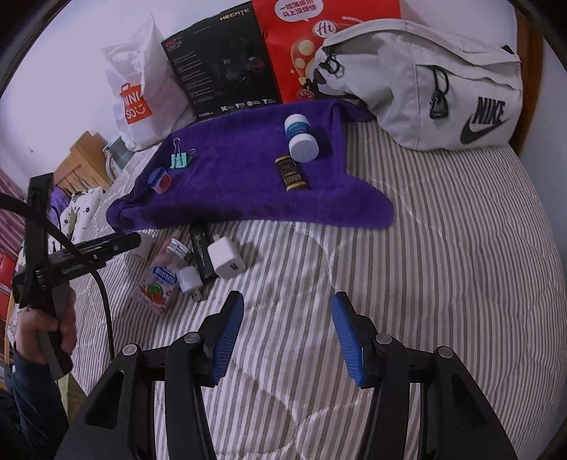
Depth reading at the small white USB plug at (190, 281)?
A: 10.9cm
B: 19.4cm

B

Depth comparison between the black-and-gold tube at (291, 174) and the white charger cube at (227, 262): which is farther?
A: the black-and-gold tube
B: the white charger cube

A

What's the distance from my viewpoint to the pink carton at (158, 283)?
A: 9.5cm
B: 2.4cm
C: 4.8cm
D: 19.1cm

D

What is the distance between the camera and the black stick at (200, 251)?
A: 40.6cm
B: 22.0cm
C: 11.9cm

B

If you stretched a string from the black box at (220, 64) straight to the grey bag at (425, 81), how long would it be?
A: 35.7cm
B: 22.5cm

A

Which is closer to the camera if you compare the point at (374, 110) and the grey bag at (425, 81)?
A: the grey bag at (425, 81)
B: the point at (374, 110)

A

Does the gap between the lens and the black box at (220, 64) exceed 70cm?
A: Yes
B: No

B

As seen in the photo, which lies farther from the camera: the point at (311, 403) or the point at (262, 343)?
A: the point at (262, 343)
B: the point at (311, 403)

A

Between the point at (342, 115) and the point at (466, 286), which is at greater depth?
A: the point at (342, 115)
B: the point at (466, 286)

A

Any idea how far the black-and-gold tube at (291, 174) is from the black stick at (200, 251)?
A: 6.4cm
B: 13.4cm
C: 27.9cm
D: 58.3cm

B

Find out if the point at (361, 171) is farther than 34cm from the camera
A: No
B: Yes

A

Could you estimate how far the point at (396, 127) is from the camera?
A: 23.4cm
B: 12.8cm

A

